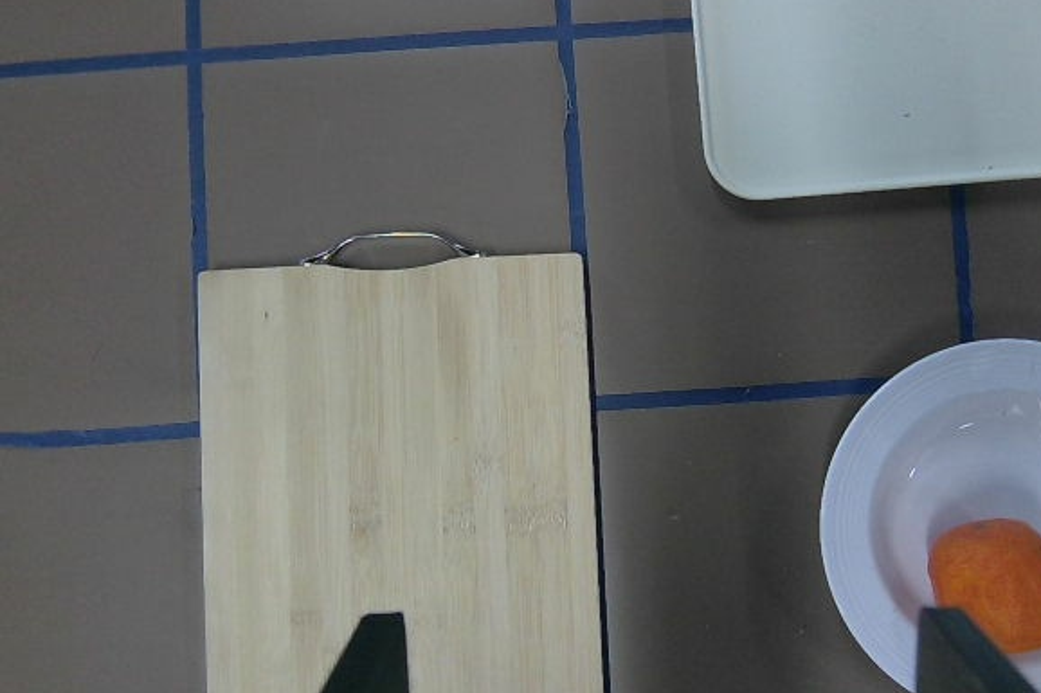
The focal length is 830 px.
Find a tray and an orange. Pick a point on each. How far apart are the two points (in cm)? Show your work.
Tray: pixel (887, 47), depth ≈ 53.8 cm
Orange: pixel (995, 569), depth ≈ 46.9 cm
Offset in the image plane ≈ 32.0 cm
Depth offset = 53.8 - 46.9 = 6.9 cm
Distance = sqrt(offset in the image plane^2 + depth offset^2) = sqrt(32.0^2 + 6.9^2) = 32.7 cm
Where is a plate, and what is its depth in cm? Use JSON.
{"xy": [1027, 431], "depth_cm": 51.6}
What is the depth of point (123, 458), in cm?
54.5
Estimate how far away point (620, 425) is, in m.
0.536
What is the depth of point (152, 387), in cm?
54.6
